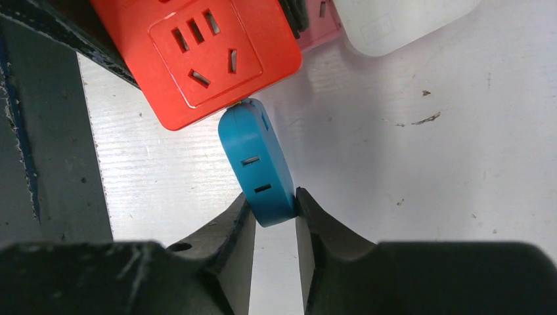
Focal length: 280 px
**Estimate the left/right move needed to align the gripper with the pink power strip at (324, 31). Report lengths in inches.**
Close to 1.1 inches to the right.

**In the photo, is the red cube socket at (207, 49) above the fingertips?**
Yes.

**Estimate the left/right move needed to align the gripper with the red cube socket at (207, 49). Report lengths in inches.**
Close to 0.9 inches to the left.

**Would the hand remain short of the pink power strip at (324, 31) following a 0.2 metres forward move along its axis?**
no

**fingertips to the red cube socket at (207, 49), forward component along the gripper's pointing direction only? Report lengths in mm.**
Estimated 11 millimetres.

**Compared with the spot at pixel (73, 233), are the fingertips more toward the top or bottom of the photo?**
The fingertips are nearer the top of the photo than the spot at pixel (73, 233).

